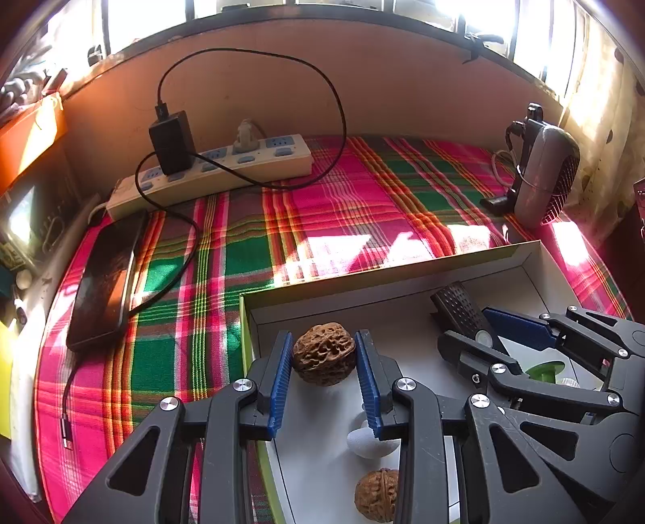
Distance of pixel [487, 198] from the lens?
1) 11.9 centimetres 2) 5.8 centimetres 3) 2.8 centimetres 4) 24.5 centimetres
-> 4)
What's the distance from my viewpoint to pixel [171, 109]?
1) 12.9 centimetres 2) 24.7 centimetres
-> 2)
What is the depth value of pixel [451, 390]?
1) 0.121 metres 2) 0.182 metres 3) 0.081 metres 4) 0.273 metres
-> 1)
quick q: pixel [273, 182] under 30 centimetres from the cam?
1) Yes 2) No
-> 1)
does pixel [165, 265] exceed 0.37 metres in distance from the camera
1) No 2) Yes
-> 1)
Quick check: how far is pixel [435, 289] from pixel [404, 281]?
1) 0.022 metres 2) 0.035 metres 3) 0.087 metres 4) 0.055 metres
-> 2)
